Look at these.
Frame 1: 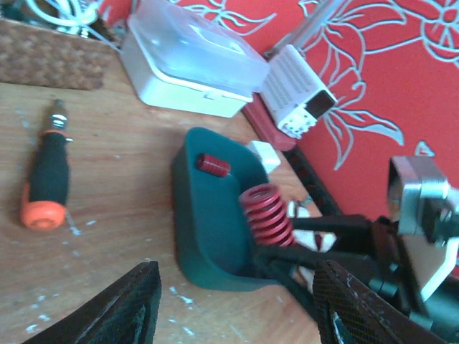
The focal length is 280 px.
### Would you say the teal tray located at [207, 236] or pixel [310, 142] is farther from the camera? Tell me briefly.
That would be pixel [310, 142].

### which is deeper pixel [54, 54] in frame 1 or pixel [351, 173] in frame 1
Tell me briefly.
Pixel [351, 173] in frame 1 sits farther back.

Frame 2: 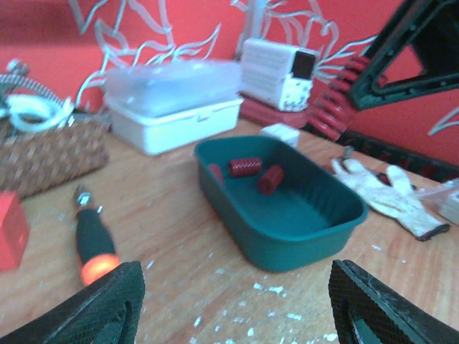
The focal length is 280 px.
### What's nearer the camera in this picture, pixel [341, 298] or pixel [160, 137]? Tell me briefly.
Going with pixel [341, 298].

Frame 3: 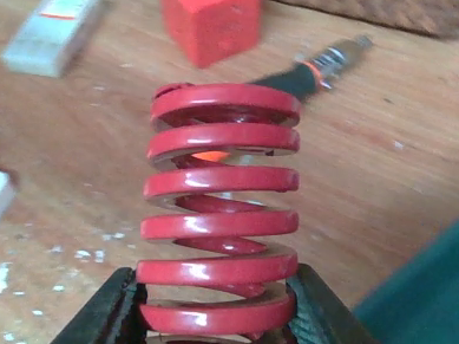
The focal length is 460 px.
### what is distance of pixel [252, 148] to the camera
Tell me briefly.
Approximately 3.2 inches.

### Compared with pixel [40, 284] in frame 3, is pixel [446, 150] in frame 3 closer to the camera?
No

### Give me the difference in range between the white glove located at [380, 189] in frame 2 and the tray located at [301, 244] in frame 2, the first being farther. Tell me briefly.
Estimated 7.6 inches.

